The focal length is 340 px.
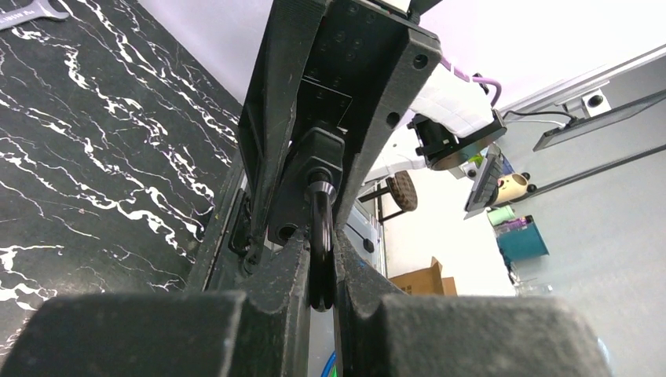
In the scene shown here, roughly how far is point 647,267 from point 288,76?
9.469 ft

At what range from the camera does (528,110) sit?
0.732m

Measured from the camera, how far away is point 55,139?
16.06 inches

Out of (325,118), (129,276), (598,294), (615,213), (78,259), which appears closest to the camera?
(325,118)

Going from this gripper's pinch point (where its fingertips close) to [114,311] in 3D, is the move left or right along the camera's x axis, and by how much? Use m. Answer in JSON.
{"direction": "left", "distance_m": 0.018}

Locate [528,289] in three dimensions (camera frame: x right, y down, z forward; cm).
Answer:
(143.1, 69.4, 239.0)

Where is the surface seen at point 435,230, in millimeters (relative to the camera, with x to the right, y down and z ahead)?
(865, 308, 2700)

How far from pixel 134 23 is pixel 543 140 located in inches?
31.46

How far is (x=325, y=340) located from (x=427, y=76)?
63.5 cm

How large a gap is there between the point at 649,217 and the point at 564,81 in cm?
235.5

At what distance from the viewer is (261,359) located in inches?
1.72

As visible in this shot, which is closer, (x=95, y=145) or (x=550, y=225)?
(x=95, y=145)

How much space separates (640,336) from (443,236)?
1243mm

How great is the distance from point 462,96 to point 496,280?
7.353ft

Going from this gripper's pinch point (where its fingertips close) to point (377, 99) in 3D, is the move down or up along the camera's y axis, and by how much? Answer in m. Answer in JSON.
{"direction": "up", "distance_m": 0.067}

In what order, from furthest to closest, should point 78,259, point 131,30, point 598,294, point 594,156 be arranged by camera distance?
point 594,156 → point 598,294 → point 131,30 → point 78,259

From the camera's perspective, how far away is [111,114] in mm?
484

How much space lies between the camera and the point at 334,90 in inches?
7.98

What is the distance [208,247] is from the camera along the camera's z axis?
53.9 centimetres

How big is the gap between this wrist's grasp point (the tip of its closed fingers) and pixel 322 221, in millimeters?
17

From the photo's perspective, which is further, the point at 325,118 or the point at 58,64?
the point at 58,64

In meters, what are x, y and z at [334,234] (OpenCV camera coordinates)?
(0.003, 0.016, 0.129)

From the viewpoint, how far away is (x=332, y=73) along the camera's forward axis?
0.630ft

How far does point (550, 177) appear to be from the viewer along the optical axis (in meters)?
2.824

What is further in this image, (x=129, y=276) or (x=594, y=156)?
(x=594, y=156)

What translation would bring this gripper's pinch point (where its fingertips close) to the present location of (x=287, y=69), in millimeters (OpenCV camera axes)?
(-17, -76, 13)

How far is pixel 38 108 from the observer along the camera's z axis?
1.329 ft
